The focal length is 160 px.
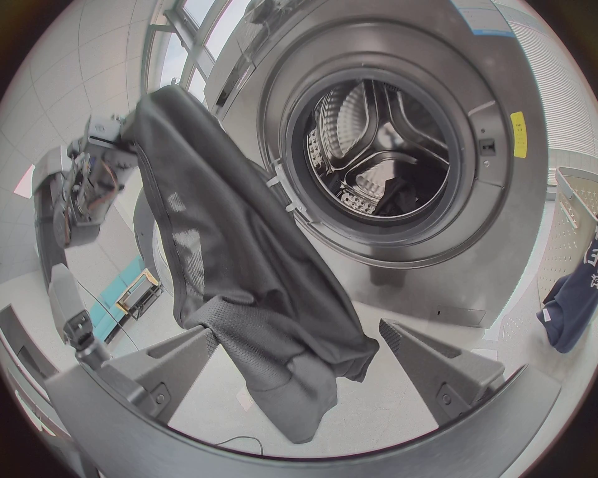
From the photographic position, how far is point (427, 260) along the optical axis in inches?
10.38

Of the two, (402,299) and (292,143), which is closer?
(292,143)

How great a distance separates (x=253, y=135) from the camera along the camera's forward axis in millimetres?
328

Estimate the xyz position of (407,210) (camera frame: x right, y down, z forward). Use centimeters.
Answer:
(24.3, -6.4, 32.2)

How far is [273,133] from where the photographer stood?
30.1cm

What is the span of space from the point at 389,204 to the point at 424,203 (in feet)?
0.283

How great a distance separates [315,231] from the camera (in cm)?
43.6

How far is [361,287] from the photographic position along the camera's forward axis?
1.526 feet

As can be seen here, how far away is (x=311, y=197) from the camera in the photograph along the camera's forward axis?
37.1 cm

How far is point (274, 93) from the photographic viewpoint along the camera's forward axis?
0.751 feet

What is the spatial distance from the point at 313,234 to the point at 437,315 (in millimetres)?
418

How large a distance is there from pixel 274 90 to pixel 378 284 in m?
0.501

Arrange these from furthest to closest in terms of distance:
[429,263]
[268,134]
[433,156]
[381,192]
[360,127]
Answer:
[381,192] → [360,127] → [433,156] → [268,134] → [429,263]

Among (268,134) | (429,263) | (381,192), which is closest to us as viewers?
(429,263)

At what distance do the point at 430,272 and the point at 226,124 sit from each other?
59.1 cm

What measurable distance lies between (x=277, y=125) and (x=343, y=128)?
11.83 inches

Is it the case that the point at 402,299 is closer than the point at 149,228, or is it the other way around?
the point at 149,228

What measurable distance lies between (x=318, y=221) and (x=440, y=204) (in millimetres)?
267

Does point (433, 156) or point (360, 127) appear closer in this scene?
point (433, 156)

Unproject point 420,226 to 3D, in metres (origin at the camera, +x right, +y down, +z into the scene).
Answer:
(0.208, -0.022, 0.239)

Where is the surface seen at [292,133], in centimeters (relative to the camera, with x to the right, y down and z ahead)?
(-1.3, -19.7, 27.2)

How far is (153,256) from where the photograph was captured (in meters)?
0.350

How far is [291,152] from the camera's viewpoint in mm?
304
